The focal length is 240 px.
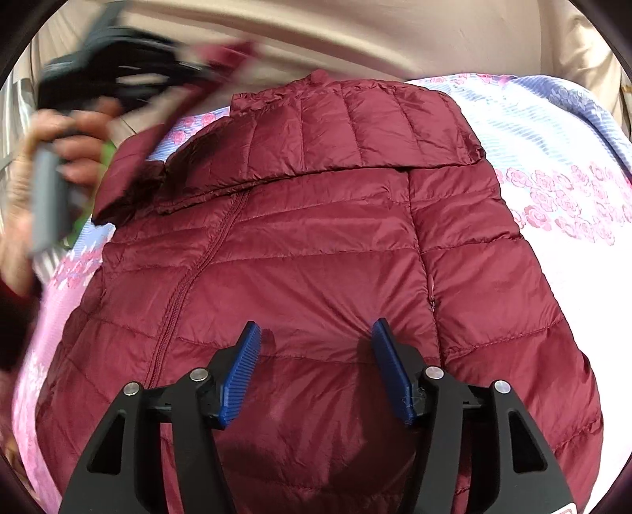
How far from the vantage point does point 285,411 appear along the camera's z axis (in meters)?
0.09

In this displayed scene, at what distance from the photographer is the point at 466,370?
86 millimetres

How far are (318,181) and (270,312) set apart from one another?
13.0cm

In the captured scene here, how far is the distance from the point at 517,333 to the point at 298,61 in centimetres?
48.0

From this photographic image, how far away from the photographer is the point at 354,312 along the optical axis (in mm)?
121

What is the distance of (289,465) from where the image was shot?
76 millimetres

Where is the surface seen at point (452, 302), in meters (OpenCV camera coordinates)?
(0.068, 0.018, 0.110)

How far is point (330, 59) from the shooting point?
12.54 inches

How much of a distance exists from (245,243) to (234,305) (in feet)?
0.19

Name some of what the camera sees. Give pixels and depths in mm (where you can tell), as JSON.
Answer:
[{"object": "beige draped curtain", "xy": [434, 36]}, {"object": "dark red quilted puffer jacket", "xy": [316, 252], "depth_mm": 155}]

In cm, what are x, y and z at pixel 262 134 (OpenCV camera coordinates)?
(-6.6, -15.6, 25.6)

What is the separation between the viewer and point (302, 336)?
0.12 metres

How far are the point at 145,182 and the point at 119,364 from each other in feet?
1.00

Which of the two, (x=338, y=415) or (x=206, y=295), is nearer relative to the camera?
(x=338, y=415)

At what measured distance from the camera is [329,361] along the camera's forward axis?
0.11 m

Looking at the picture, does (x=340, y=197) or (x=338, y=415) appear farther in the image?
(x=340, y=197)

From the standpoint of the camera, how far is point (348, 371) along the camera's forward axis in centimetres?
10.1

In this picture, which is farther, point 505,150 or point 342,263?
point 505,150
